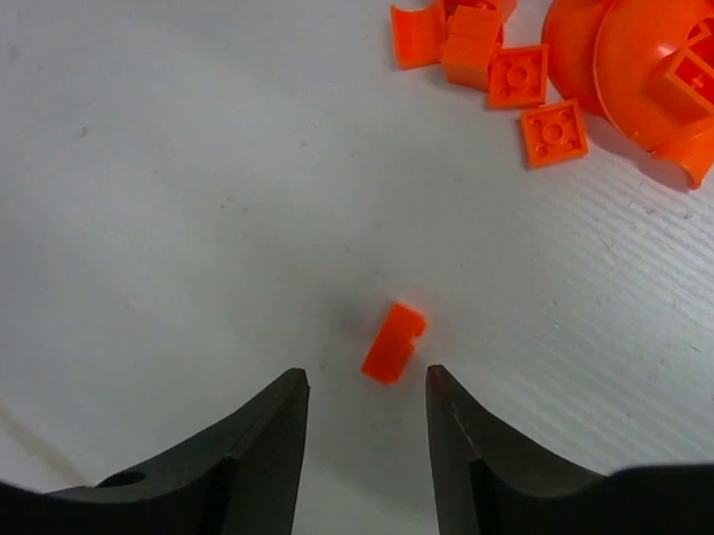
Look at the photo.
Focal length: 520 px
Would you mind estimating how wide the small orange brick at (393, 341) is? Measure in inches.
0.5
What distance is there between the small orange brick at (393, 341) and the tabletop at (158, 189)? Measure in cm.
9.6
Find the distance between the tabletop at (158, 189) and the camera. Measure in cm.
17.6
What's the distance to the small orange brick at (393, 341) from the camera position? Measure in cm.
15.7
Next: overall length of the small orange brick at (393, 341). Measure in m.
0.025
